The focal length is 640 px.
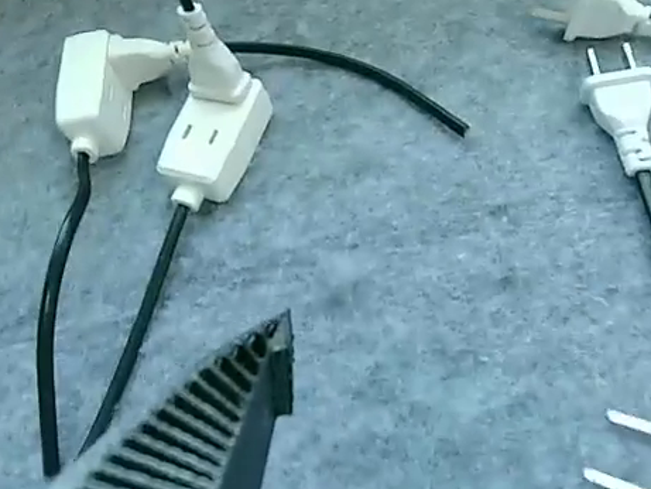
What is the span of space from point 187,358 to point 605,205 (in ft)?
0.497

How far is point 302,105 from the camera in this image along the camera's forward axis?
0.260 m

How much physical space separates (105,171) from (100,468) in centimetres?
20.2

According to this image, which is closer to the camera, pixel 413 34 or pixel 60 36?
pixel 413 34

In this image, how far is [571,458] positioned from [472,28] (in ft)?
0.545

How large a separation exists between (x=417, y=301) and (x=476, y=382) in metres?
0.032

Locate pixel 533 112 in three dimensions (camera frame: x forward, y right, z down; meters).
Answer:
(0.236, 0.077, -0.049)

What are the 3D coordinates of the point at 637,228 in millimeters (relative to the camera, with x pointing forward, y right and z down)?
(209, 101, -5)

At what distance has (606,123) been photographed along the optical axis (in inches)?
8.82

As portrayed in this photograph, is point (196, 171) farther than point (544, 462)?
Yes

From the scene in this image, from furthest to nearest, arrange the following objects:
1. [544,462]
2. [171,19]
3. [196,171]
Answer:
1. [171,19]
2. [196,171]
3. [544,462]

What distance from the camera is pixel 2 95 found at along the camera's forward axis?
0.982 feet

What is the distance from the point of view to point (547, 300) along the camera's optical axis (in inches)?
8.04

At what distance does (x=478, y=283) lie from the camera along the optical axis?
21.2 centimetres

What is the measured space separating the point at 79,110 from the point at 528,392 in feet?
0.635

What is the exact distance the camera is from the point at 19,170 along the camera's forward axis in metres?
0.277

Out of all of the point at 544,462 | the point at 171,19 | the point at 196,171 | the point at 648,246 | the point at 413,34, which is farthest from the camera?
the point at 171,19

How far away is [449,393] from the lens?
0.198 meters

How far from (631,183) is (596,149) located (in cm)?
1.7

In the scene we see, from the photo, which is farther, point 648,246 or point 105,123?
point 105,123

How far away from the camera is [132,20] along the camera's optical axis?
0.993 feet

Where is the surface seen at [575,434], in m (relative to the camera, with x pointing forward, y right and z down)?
(0.186, 0.072, 0.055)

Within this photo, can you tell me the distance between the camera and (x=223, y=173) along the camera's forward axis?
0.237 meters
